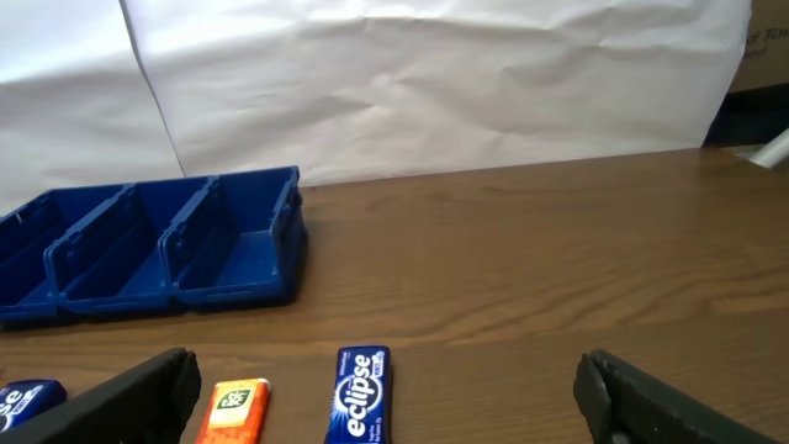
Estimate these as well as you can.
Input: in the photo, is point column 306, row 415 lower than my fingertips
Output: yes
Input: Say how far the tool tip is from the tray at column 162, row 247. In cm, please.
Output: 31.7
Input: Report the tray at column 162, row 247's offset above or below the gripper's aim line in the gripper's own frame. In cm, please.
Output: down by 10.7
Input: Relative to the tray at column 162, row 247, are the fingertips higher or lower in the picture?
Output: lower
